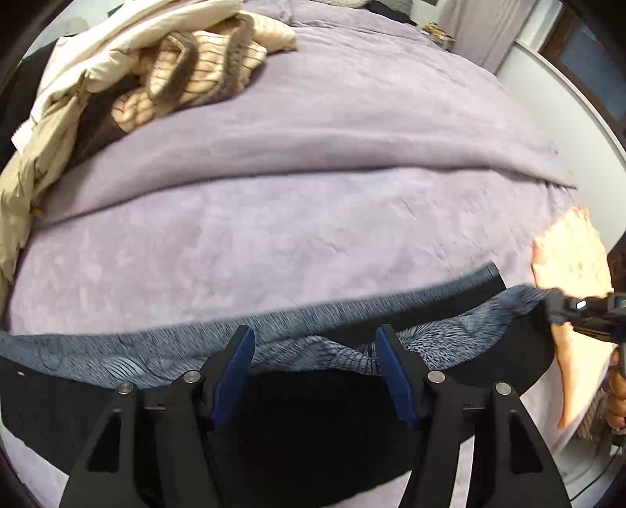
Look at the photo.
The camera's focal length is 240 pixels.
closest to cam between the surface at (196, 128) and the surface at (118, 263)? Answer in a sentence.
Of the surface at (196, 128) and the surface at (118, 263), the camera is closer to the surface at (118, 263).

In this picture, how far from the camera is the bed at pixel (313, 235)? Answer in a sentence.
The estimated depth of the bed at pixel (313, 235) from the camera is 20.0 centimetres.

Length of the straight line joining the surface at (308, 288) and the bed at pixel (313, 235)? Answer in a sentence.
As the crow flies, the surface at (308, 288) to the bed at pixel (313, 235) is 4.5 centimetres.

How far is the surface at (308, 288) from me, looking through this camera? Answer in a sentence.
Seen from the camera, the surface at (308, 288) lies at a depth of 19.2 centimetres.

